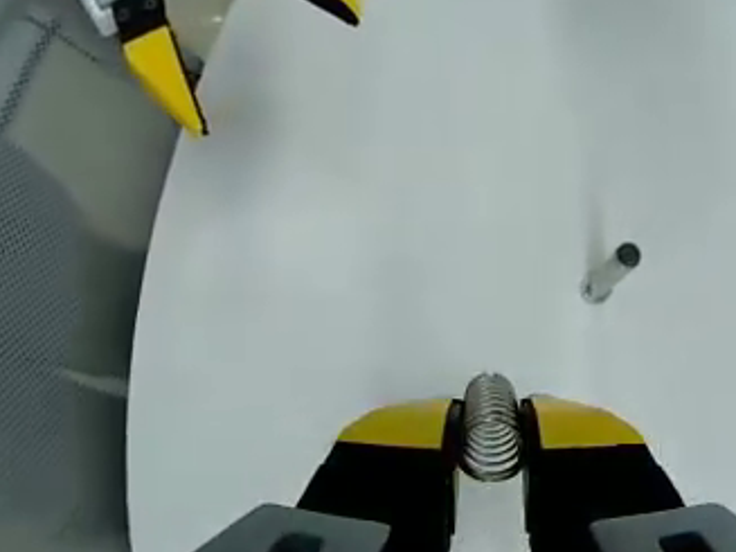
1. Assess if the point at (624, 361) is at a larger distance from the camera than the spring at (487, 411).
yes
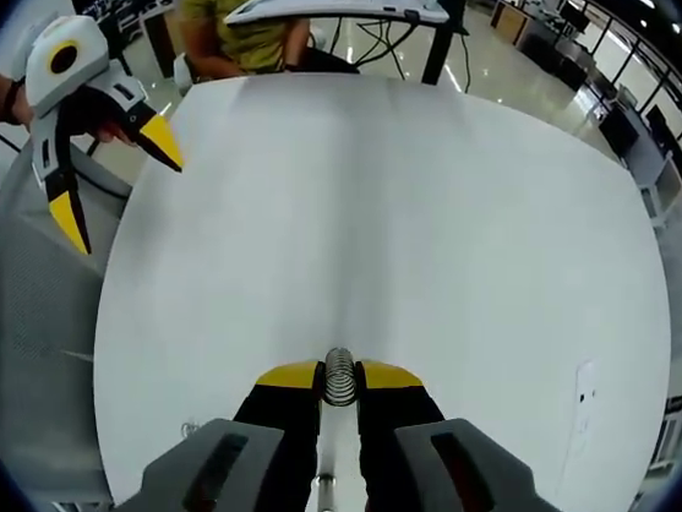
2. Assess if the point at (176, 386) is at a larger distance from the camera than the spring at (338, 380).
yes
